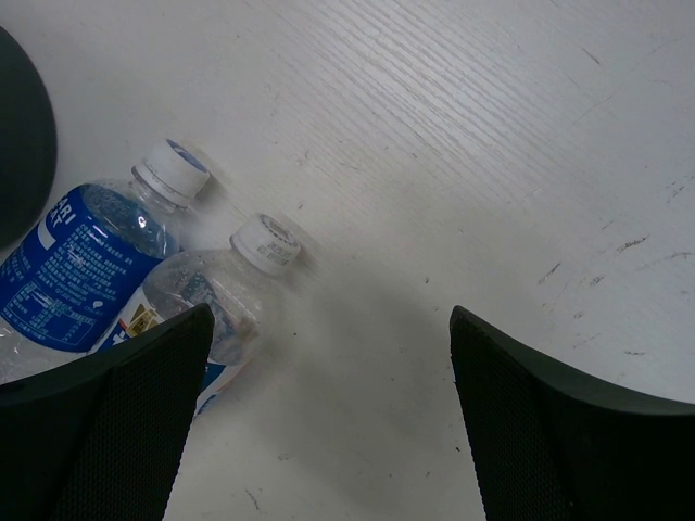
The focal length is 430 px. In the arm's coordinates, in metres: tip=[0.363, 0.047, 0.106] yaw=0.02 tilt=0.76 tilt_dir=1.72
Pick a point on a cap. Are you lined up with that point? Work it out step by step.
Cap: at (266, 244)
Where the gripper would land if lowered straight down: (356, 274)
Gap right in the picture ≈ -0.037 m
Gap up in the picture ≈ 0.020 m
Picture right, in the arm's axes = (cos(yaw), sin(yaw)) = (cos(0.02), sin(0.02)) = (1.000, 0.020)
Picture up, in the arm's axes = (-sin(yaw), cos(yaw)) = (-0.020, 1.000)
Move = gap right × picture right + gap up × picture up = -0.037 × (1.000, 0.020) + 0.020 × (-0.020, 1.000) = (-0.037, 0.019) m
Goal = tip + move = (0.363, 0.047) + (-0.037, 0.019) = (0.326, 0.066) m
Length of the move = √((-0.037)² + 0.019²) = 0.042 m
Lined up (within 0.02 m)? 0.042 ≥ 0.02, so no
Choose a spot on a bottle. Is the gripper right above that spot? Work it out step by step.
Bottle: at (232, 279)
Where the gripper would land if lowered straight down: (356, 274)
Gap right in the picture ≈ -0.071 m
Gap up in the picture ≈ -0.005 m
Picture right, in the arm's axes = (cos(yaw), sin(yaw)) = (cos(0.02), sin(0.02)) = (1.000, 0.020)
Picture up, in the arm's axes = (-sin(yaw), cos(yaw)) = (-0.020, 1.000)
Move = gap right × picture right + gap up × picture up = -0.071 × (1.000, 0.020) + (-0.005) × (-0.020, 1.000) = (-0.071, -0.006) m
Goal = tip + move = (0.363, 0.047) + (-0.071, -0.006) = (0.292, 0.041) m
Length of the move = √((-0.071)² + (-0.006)²) = 0.071 m
Lined up (within 0.02 m)? 0.071 ≥ 0.02, so no
